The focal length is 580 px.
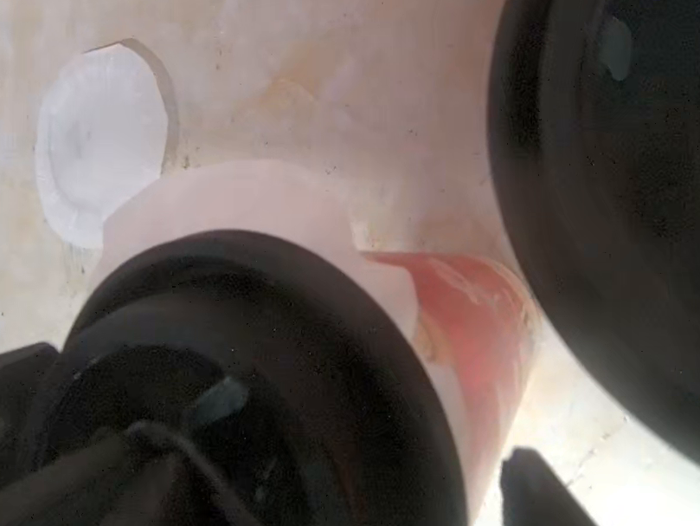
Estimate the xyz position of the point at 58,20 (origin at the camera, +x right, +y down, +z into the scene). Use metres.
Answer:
(-0.196, -0.152, 0.370)

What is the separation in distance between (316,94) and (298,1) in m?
0.048

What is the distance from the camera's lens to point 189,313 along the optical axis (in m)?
0.095

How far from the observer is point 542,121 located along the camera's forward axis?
0.230 ft

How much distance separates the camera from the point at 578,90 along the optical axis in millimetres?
67

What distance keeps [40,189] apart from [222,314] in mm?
348

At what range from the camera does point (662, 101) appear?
0.064m

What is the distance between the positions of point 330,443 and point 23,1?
0.424m

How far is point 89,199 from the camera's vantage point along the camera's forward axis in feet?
1.185

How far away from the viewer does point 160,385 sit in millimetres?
99

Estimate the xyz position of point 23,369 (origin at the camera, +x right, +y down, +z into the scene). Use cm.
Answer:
(-6.9, 2.0, 12.6)

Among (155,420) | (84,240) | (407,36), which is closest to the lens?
(155,420)

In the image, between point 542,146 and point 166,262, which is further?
point 166,262

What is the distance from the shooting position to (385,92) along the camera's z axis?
0.894 feet

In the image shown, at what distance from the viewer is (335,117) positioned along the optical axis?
28.5cm

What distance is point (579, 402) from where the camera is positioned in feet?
0.811

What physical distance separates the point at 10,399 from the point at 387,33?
0.214 meters

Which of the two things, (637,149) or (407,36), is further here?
(407,36)

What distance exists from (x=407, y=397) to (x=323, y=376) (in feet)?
0.042

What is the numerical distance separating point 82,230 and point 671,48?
14.40 inches

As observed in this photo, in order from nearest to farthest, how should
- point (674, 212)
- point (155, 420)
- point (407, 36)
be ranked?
point (674, 212) → point (155, 420) → point (407, 36)

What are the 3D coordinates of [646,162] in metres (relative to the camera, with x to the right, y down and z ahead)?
(0.033, -0.011, 0.065)

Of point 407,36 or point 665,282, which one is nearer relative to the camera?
point 665,282
